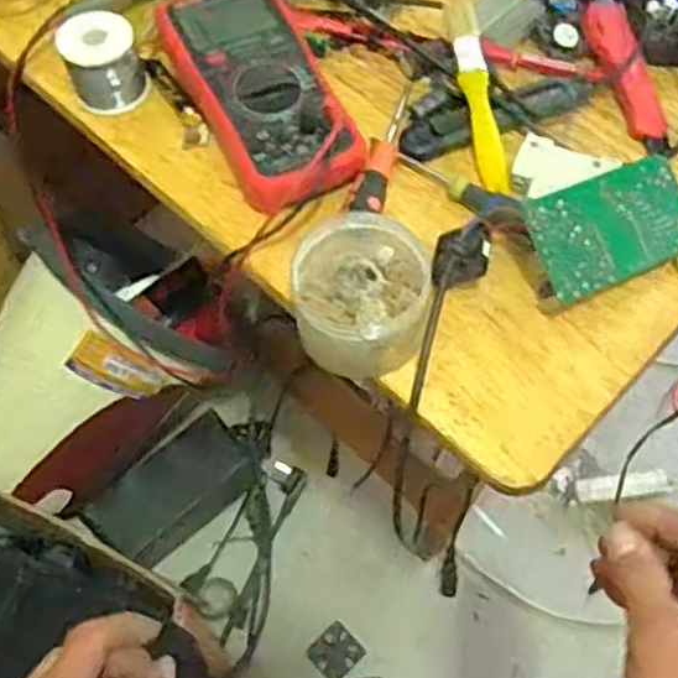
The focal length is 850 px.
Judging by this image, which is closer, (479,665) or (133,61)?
(133,61)

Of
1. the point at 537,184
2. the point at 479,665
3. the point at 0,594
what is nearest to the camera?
the point at 537,184

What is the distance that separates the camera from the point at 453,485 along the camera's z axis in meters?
0.940

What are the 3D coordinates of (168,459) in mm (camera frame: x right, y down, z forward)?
(-193, 139, 1031)

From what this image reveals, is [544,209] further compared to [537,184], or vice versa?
[537,184]

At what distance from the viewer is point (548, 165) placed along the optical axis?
0.593 metres

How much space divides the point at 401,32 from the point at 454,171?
146 mm

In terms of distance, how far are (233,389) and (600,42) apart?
59.1 cm

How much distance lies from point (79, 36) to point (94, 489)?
54.6cm

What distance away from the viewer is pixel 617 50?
634 millimetres

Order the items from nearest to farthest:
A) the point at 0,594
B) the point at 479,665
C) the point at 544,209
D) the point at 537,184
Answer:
the point at 544,209 < the point at 537,184 < the point at 0,594 < the point at 479,665

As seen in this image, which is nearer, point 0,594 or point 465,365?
point 465,365

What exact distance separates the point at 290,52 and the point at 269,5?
0.169ft

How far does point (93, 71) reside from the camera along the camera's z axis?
62.1cm

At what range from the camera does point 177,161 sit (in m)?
0.629

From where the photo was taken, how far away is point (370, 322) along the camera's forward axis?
51.6 centimetres

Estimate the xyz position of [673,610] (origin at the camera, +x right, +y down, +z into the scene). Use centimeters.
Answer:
(15.8, 12.7, 38.6)

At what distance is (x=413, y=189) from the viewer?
1.967 feet

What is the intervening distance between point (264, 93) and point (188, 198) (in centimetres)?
9.2

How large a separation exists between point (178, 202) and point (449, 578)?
0.569 m

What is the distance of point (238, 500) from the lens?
1049 mm

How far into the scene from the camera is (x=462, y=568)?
0.975 metres

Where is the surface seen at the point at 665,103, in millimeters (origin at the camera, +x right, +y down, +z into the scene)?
(258, -187, 635)
